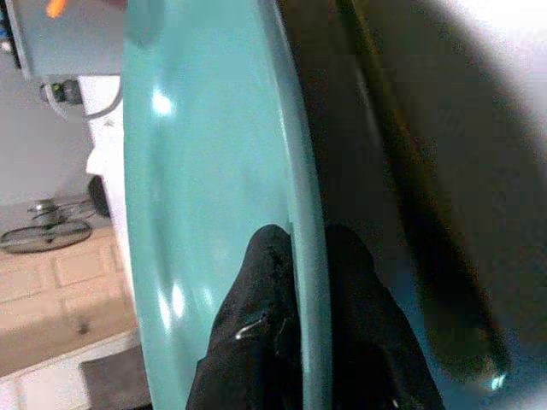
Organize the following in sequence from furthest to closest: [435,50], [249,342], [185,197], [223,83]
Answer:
[185,197] > [223,83] > [435,50] > [249,342]

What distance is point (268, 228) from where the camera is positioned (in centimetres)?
8.4

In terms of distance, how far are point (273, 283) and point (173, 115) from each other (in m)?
0.133

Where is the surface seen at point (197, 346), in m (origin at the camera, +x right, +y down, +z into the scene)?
(-0.041, 0.078, 0.185)

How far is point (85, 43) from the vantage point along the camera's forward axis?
8.31 inches

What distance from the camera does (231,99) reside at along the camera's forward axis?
0.409ft

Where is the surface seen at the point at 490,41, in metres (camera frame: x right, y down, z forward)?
(0.048, -0.035, 0.076)

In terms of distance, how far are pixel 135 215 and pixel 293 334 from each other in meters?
0.174

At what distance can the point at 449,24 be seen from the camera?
0.082 meters

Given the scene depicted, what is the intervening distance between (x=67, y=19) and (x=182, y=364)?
8.24 inches

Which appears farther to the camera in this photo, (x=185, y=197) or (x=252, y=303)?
(x=185, y=197)

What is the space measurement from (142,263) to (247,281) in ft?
0.525

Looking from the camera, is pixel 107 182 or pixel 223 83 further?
pixel 107 182

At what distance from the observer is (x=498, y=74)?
7.6cm

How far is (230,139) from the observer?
133 mm

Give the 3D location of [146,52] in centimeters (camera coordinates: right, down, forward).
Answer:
(-6.3, -7.3, 16.9)

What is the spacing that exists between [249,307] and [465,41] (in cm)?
7.7

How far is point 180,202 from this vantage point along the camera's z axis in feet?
0.618

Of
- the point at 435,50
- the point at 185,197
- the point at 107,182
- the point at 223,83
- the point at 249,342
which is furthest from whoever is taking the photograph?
the point at 107,182

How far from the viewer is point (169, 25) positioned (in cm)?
14.5

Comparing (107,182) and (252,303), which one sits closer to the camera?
(252,303)

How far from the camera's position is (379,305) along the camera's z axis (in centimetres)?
6.4
